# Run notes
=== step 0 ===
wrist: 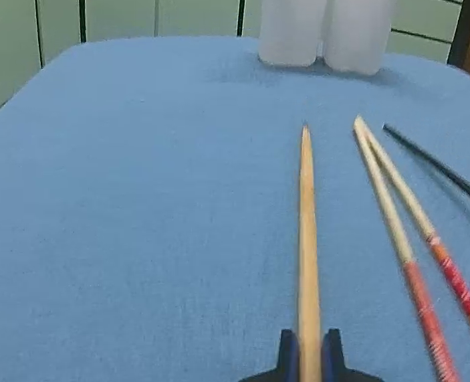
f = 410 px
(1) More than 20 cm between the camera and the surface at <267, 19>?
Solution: Yes.
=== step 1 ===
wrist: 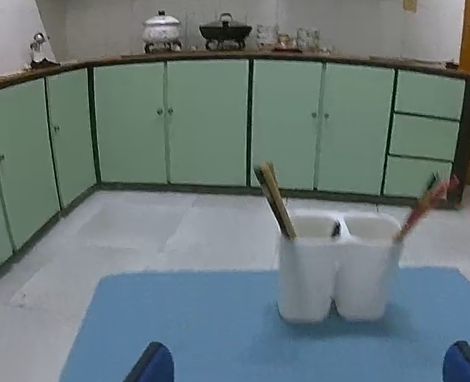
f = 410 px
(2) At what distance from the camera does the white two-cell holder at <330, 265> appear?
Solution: 46.6 cm.
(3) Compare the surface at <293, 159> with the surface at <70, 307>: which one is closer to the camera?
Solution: The surface at <70, 307>.
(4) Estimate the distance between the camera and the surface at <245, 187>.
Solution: 231.0 cm.
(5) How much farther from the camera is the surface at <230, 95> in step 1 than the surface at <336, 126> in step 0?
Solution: 182.2 cm.
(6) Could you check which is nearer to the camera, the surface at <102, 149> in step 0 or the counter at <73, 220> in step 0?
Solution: The counter at <73, 220> in step 0.
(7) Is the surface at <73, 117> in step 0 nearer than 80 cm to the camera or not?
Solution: Yes.
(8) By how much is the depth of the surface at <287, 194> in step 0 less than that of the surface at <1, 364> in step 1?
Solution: 83.1 cm.
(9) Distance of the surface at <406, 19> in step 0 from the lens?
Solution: 185.4 cm.
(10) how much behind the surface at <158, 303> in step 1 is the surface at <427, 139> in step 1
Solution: 145.3 cm.
